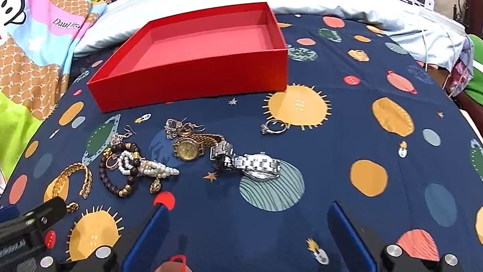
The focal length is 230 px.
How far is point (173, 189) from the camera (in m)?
0.176
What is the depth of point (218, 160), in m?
0.168
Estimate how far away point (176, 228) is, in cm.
15.3
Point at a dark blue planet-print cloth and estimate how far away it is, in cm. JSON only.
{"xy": [375, 138], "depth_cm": 19.1}
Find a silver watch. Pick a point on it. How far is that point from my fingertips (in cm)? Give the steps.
Where the fingertips would meet: at (251, 208), depth ≈ 12.9 cm
Silver watch: at (258, 166), depth ≈ 17.4 cm
Forward = object depth - fingertip depth = 17.4 - 12.9 = 4.5 cm
Right of the fingertips ≈ 0.6 cm
Down from the fingertips ≈ -2.1 cm
Distance = √(forward² + right² + down²) = √(4.5² + 0.6² + (-2.1)²) = 5.0 cm
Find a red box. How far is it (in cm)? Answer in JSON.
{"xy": [200, 40], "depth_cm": 36.8}
